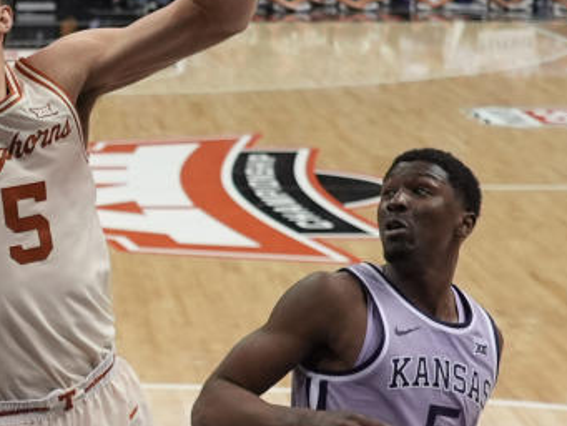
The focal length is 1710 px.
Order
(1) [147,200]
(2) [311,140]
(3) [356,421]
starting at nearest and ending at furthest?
(3) [356,421], (1) [147,200], (2) [311,140]

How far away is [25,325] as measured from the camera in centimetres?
354

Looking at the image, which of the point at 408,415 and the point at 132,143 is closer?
the point at 408,415

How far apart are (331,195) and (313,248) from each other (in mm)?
1446

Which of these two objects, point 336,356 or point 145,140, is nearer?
point 336,356

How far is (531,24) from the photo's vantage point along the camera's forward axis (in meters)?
22.3

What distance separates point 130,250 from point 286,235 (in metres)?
1.00

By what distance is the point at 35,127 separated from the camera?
3.63 meters

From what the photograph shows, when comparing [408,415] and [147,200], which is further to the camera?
[147,200]

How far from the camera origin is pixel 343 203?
11.4 meters

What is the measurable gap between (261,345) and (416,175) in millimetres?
490

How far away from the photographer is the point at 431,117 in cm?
1486

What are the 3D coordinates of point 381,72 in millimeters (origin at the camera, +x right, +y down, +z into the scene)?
(988, -1428, 17538)

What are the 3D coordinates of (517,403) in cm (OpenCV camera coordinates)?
(103, 84, 777)

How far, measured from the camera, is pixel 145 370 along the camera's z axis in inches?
314

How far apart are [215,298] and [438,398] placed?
5699 mm

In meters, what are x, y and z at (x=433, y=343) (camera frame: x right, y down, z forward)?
(0.30, 0.27, 3.57)

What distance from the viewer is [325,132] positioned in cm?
1391

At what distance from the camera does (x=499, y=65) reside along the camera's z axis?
1817 cm

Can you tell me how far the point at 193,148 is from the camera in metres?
13.0

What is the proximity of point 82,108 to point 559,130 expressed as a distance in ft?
36.0

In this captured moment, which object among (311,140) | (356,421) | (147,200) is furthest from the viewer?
(311,140)

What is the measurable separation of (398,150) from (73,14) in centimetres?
1041
